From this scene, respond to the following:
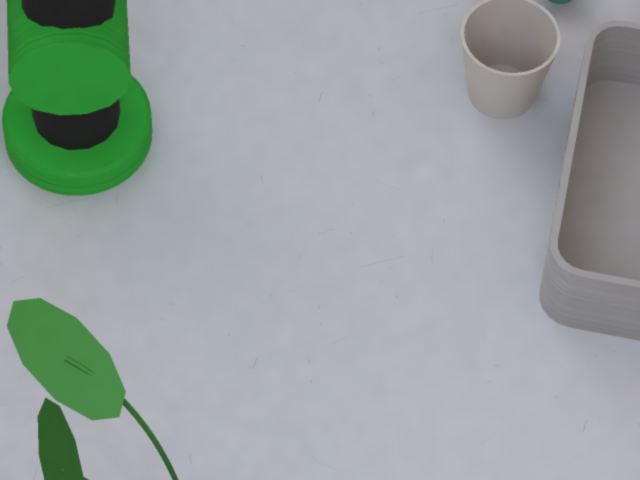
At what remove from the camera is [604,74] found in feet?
7.139

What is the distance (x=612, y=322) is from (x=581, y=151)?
190 mm

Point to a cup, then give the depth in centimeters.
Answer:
(507, 55), 217.9 centimeters

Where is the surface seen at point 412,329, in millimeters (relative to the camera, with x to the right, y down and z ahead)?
(79, 77, 2041)

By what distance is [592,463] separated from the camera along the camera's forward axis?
1978 millimetres

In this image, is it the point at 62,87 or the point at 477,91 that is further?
the point at 477,91

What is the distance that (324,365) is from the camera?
6.628ft

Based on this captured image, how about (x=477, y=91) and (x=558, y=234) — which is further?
(x=477, y=91)

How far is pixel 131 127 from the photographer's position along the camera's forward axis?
210.2 centimetres

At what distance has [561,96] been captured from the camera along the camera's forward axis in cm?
217.6

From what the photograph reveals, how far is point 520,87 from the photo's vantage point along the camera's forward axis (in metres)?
2.103

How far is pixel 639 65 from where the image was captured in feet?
7.075

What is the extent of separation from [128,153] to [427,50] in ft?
1.006

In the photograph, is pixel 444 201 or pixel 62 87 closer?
pixel 62 87

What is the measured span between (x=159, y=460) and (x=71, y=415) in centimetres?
8.5

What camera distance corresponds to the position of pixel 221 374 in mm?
2013

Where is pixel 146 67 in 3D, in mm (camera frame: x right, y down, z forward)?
(-159, -158, 2180)

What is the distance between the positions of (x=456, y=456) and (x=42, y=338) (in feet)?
1.677
